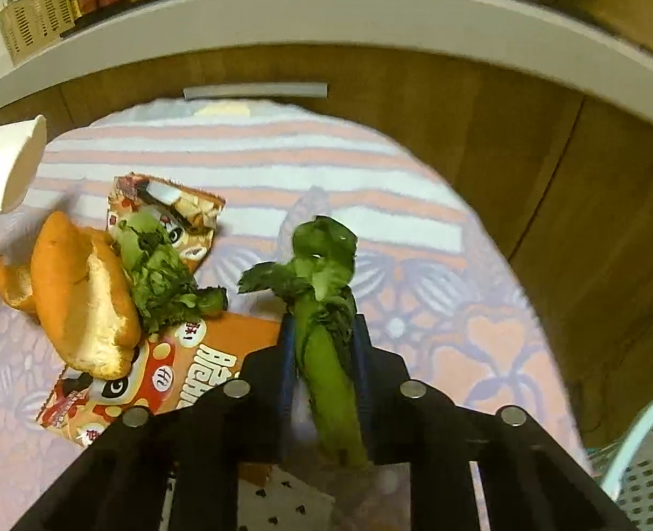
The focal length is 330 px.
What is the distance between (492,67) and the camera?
0.201 meters

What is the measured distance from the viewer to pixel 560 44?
155 millimetres

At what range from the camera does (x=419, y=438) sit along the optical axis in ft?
0.212

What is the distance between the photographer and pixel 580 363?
1.852 ft

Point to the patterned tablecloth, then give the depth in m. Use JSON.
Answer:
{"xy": [433, 273], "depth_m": 0.154}

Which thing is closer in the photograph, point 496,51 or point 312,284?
point 312,284

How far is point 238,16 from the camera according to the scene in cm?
19.6

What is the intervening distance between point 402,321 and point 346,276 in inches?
1.48

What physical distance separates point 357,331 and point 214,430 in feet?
0.186

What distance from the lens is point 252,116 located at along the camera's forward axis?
0.782 feet

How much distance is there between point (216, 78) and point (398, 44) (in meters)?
0.166

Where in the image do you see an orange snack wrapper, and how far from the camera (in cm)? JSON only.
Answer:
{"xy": [174, 371], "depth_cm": 11.2}

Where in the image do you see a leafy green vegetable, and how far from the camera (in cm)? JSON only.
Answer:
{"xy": [327, 316], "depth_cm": 11.2}

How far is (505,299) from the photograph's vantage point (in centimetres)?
14.7

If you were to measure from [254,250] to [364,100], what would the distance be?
0.569 feet

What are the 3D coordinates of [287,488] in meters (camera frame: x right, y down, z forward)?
(-0.012, 0.071, 0.088)

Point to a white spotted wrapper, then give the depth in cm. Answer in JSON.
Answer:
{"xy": [283, 526], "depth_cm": 7.9}

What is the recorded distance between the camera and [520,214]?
313mm

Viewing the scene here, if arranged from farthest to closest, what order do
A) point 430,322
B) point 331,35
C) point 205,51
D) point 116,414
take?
point 205,51 → point 331,35 → point 430,322 → point 116,414

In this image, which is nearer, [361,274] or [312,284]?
[312,284]

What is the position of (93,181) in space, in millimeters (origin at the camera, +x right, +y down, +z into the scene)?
(-186, -65, 211)
